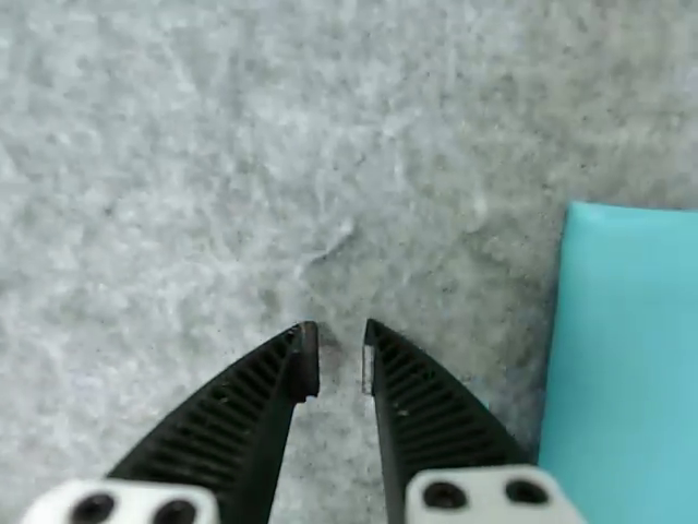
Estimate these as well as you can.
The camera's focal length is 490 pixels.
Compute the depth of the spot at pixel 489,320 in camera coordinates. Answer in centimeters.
The camera is 14.3 cm from the spot at pixel 489,320.
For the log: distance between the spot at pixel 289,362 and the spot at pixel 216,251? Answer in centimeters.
Around 3.9 cm.
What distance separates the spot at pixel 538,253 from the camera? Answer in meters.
That's 0.139 m.
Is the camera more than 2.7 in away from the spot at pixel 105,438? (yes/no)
yes
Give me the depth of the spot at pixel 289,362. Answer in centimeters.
It's roughly 11.4 cm from the lens.
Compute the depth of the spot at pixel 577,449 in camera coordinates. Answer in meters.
Maybe 0.142 m.
